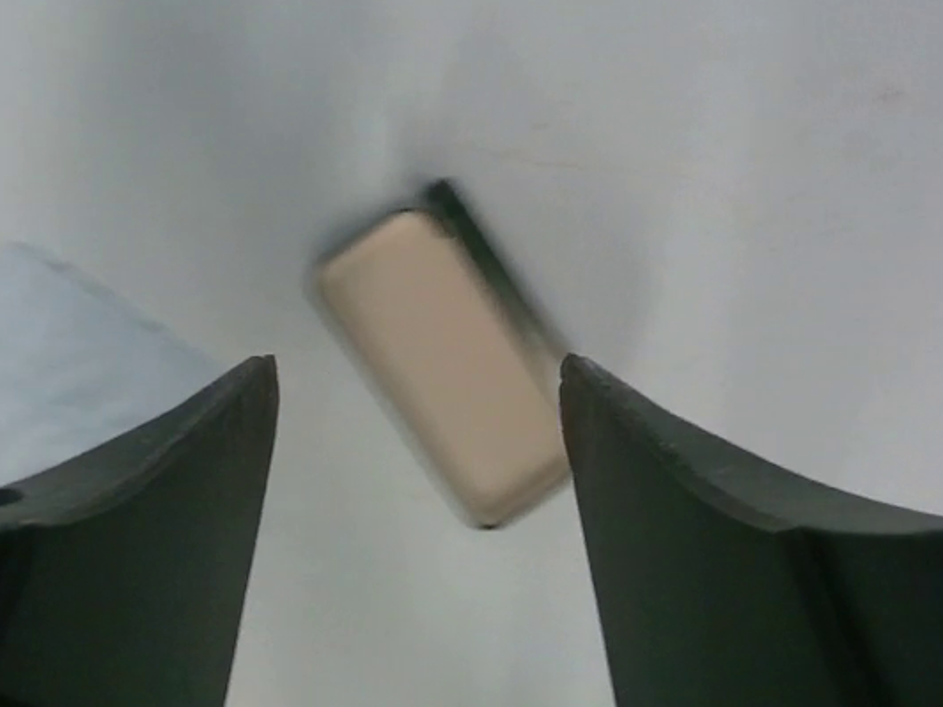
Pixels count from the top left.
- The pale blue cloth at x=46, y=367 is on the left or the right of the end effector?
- left
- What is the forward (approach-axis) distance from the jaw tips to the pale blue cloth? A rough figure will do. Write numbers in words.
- eleven centimetres
